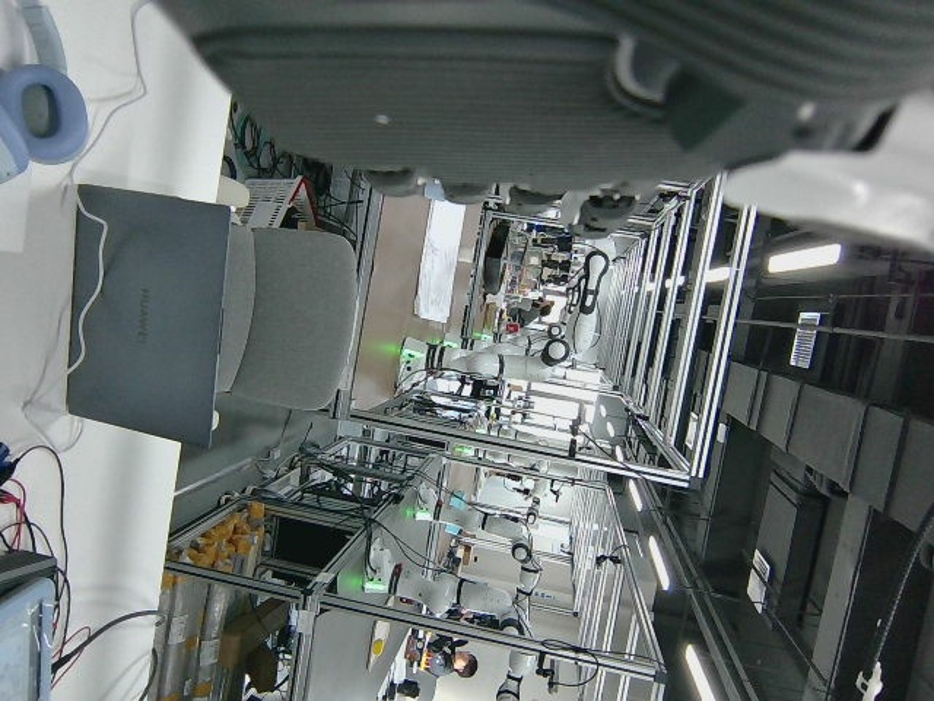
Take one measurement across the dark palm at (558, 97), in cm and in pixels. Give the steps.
Real span ≈ 8.9 cm
Edge pixels: (234, 97), (905, 97)
Span in pixels = 905 - 234 = 671 px
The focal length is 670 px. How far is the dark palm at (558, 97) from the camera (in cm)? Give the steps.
Depth = focal length × real span / span in pixels = 670 × 8.9 / 671 = 8.9 cm
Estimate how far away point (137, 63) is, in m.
0.906
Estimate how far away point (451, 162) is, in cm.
11.2
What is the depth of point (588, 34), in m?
0.082
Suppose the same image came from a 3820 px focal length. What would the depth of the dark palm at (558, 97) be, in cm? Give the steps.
Depth = focal length × real span / span in pixels = 3820 × 8.9 / 671 = 50.7 cm
